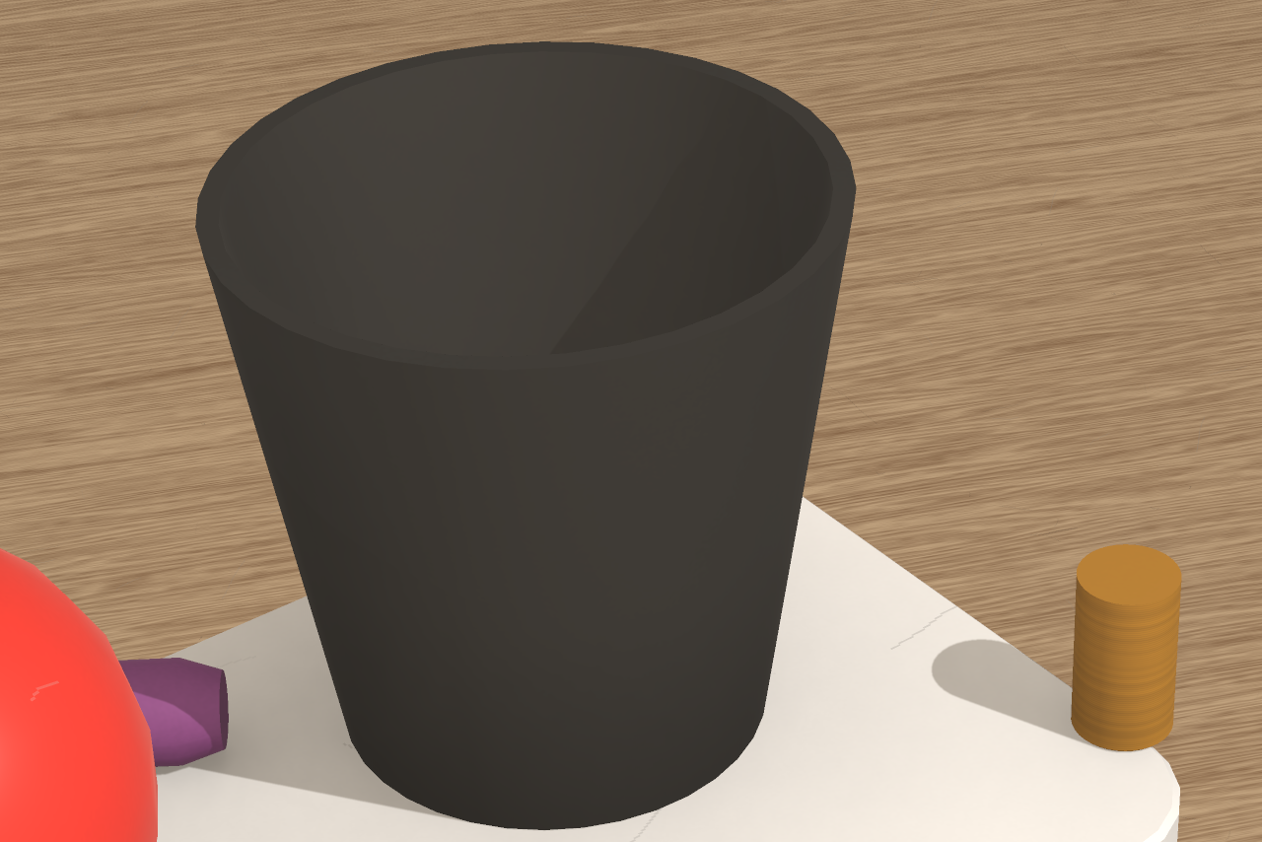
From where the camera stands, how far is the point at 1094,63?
128.32 inches

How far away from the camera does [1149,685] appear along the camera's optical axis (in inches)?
19.54

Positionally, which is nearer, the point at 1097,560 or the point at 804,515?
the point at 1097,560

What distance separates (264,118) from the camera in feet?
1.616

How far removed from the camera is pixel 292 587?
2.627 m

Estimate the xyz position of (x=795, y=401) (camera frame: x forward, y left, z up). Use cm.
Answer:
(46.6, -2.1, 0.2)

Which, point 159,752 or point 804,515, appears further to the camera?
point 804,515

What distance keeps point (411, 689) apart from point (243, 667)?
5.2cm

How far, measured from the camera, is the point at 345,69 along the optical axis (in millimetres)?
3302

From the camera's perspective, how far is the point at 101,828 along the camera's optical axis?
1.412ft

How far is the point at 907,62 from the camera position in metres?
3.274

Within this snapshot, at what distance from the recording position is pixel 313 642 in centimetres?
53.1

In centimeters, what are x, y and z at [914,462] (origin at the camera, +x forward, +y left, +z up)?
(273.3, -21.3, -3.2)

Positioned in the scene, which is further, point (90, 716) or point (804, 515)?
point (804, 515)

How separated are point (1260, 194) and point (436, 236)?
8.541 ft

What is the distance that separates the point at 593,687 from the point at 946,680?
6.5cm

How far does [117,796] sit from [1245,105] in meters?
2.834

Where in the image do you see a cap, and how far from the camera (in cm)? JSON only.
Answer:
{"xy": [1125, 647], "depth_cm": 49.2}
